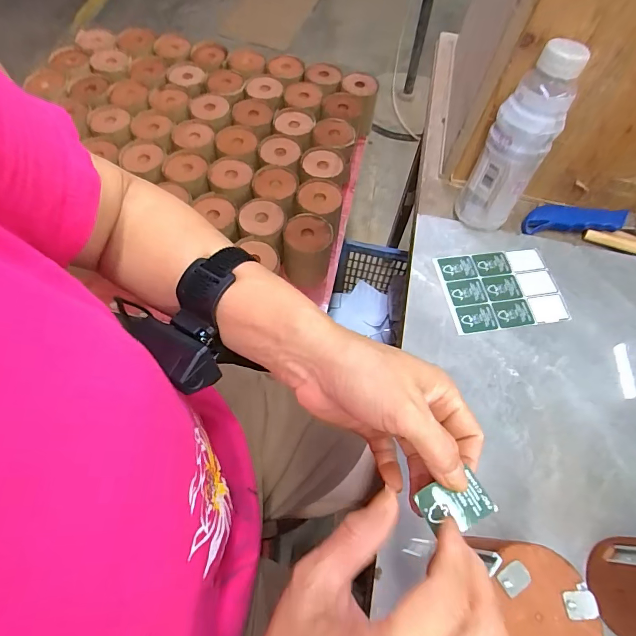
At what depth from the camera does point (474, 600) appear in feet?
0.601

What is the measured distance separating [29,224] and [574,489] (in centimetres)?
47.7

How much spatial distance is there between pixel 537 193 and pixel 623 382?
0.857 feet

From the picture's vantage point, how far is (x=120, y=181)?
0.287 meters

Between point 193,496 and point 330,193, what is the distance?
0.598 meters

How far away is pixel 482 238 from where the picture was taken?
49.8 cm

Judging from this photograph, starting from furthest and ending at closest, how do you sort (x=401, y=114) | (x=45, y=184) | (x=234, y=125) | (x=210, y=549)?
(x=401, y=114), (x=234, y=125), (x=210, y=549), (x=45, y=184)

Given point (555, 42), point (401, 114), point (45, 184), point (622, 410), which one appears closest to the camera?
point (45, 184)

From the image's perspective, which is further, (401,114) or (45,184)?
(401,114)

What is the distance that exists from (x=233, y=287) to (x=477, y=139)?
0.398m

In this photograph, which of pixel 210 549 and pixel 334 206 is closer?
pixel 210 549

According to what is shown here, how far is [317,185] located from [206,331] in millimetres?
518

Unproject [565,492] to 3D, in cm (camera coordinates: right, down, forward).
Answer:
(23.2, 16.3, 37.0)

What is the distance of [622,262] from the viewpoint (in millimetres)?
497

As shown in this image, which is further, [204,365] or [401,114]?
[401,114]

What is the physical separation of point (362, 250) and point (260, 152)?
378 millimetres

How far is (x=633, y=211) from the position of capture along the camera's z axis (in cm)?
52.0

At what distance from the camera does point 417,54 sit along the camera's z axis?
153.3 cm

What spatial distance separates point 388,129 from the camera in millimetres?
1582

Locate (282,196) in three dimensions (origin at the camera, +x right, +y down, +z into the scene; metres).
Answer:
(-0.063, -0.218, 0.710)

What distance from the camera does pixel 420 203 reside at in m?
0.530

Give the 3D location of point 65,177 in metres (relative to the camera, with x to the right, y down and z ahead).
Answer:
(-0.141, -0.079, 0.222)

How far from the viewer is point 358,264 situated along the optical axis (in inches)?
42.00
